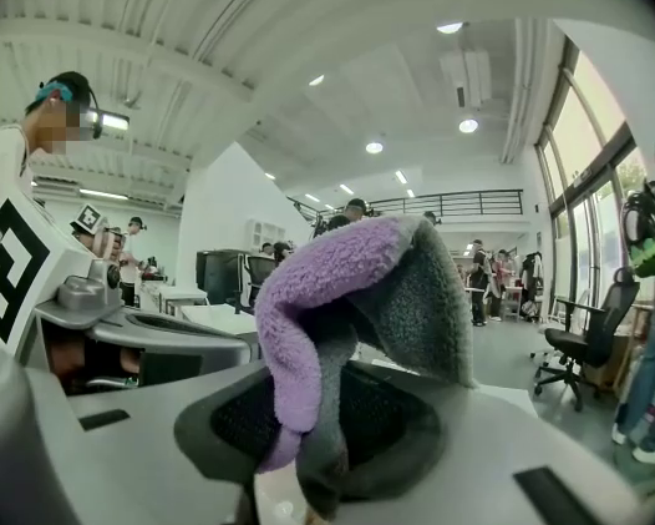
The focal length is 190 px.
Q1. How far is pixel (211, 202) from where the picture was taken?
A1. I'd estimate 118.1 inches.

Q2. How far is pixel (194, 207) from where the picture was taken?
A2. I'd estimate 95.3 inches.

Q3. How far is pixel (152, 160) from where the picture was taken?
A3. I'd estimate 79.0 inches.

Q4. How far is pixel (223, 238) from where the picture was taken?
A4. I'd estimate 127.5 inches.

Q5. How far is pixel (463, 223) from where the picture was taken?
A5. I'd estimate 189.2 inches.

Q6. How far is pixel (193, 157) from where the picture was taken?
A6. I'd estimate 92.9 inches.

